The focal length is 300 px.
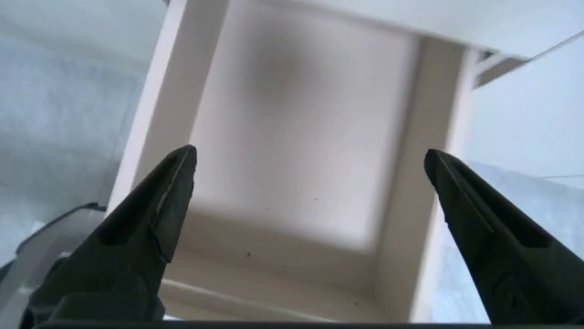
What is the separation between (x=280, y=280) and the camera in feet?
1.41

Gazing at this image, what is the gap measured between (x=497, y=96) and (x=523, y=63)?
0.10 metres

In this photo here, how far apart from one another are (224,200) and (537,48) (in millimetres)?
434

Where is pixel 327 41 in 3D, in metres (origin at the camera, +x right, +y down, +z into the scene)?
(0.061, -0.205, 0.502)

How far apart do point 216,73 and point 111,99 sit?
21.90 inches

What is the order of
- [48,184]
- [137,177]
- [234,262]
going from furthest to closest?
[48,184] → [234,262] → [137,177]

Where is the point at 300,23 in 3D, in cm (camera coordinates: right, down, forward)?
(1.7, -23.6, 50.4)

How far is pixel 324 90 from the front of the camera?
0.49 meters

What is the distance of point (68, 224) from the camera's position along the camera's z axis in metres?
0.61

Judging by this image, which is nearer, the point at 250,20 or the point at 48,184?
the point at 250,20

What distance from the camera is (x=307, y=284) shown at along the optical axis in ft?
1.43

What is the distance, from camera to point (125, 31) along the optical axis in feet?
1.61

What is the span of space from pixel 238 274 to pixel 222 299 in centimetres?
8.7

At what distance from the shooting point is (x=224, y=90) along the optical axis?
47.3cm

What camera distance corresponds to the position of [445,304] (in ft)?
2.82

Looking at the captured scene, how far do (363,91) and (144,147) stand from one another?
0.34 meters

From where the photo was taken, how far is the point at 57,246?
594mm

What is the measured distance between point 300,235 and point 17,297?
576mm

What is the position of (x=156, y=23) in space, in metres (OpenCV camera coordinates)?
(-0.194, -0.203, 0.430)

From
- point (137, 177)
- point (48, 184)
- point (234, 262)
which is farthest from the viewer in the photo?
point (48, 184)

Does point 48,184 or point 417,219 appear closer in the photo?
point 417,219

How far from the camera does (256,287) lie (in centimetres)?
37.6

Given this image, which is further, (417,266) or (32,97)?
(32,97)
